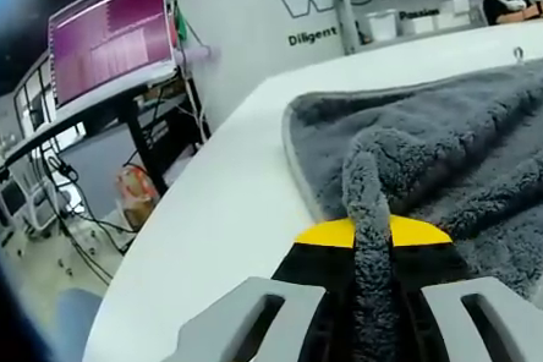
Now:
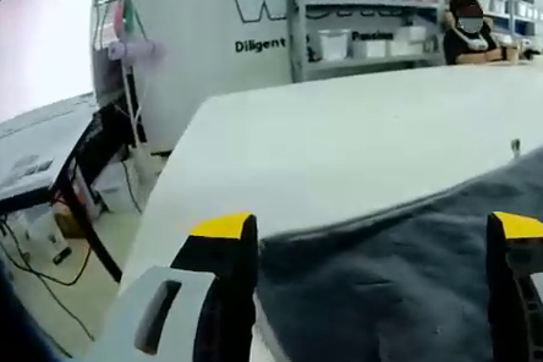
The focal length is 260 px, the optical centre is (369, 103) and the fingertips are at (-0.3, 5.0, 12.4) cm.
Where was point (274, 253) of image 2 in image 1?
[306, 105]
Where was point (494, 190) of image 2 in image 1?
[490, 76]
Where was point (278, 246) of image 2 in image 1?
[309, 101]
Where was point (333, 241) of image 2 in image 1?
[349, 103]
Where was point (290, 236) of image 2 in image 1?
[318, 95]
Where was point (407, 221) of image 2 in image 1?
[410, 97]
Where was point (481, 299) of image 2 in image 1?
[455, 126]
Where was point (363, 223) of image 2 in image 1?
[375, 94]
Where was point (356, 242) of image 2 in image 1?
[367, 107]
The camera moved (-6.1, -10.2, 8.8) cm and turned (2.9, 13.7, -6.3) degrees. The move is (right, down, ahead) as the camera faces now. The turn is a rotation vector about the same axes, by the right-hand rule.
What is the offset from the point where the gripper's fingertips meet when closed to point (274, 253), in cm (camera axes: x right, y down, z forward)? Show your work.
Match in image 1: (306, 105)
Lens distortion: too large to triangulate
Estimated depth ≈ 15.8 cm
Right of the camera ≈ -7.0 cm
Down from the camera ≈ 11.0 cm
Offset = (right, down, depth) - fingertips = (-7.0, 11.0, 15.8) - (-0.3, 5.0, 12.4) = (-6.7, 6.0, 3.4) cm
Would the fingertips close on that exact spot? no
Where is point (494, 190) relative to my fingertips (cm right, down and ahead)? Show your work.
Match in image 1: (490, 76)
Lens distortion: too large to triangulate
Estimated depth ≈ 25.8 cm
Right of the camera ≈ 14.1 cm
Down from the camera ≈ 9.8 cm
Offset = (right, down, depth) - fingertips = (14.1, 9.8, 25.8) - (-0.3, 5.0, 12.4) = (14.4, 4.8, 13.4) cm
Would the fingertips close on that exact spot? no
